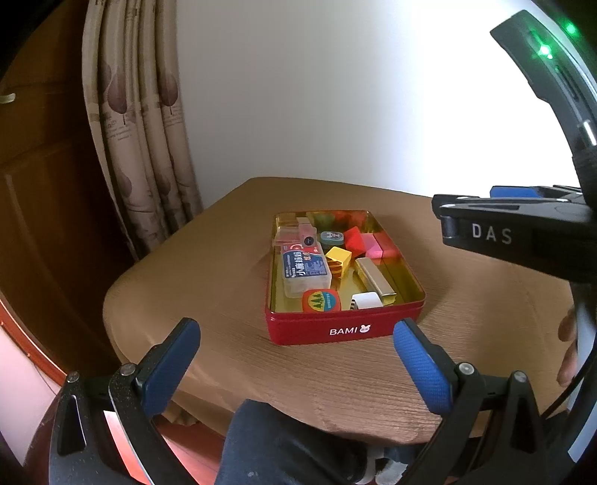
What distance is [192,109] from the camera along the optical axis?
2.338ft

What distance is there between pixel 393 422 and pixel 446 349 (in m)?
0.121

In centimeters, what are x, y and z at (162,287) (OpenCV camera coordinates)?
(-22.9, 5.8, 34.2)

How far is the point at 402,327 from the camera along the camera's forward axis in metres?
0.098

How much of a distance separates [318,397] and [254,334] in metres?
0.111

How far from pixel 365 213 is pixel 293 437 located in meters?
0.389

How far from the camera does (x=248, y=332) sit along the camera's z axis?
10.77 inches

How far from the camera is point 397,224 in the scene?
0.484m

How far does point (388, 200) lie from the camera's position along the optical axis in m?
0.589

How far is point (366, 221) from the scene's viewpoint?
43.0 centimetres

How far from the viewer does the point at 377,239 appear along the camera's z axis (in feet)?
1.265

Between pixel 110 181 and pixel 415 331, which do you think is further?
pixel 110 181

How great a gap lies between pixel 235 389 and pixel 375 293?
194mm

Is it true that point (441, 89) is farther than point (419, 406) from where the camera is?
Yes

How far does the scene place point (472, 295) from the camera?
295 millimetres

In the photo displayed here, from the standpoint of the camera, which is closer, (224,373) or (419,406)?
(419,406)

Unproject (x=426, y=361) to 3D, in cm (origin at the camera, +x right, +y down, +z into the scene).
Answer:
(5.1, 4.2, 7.3)
